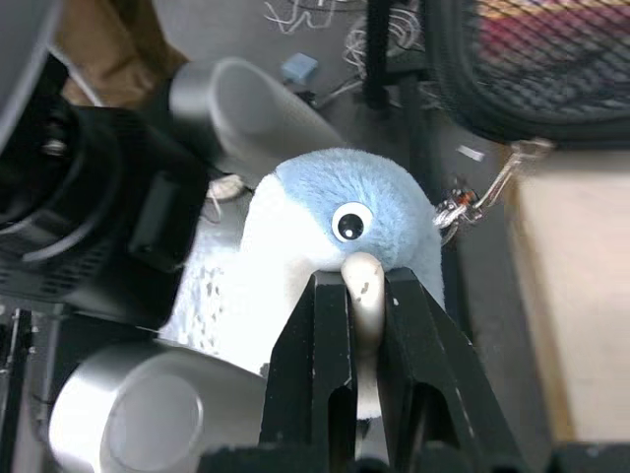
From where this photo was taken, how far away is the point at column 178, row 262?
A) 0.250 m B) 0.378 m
A
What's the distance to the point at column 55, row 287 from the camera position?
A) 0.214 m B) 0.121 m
A
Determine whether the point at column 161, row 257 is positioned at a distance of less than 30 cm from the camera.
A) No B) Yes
B
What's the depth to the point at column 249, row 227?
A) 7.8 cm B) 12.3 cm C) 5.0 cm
B
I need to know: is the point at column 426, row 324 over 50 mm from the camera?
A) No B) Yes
B
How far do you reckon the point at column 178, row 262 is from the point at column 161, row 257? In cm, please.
1.4 cm
